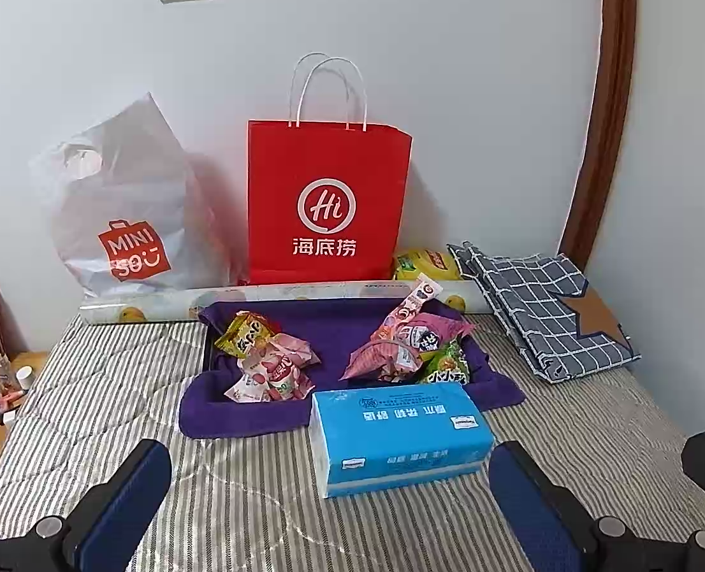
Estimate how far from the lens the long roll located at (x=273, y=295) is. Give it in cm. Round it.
54 centimetres.
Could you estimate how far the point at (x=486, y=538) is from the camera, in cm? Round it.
28 centimetres.
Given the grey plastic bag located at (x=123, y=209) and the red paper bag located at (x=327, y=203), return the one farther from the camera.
The red paper bag.
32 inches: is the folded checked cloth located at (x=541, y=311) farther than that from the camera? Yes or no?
No.
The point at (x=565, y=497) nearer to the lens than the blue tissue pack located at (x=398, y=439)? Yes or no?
Yes.
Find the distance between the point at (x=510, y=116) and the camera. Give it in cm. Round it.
65 centimetres.
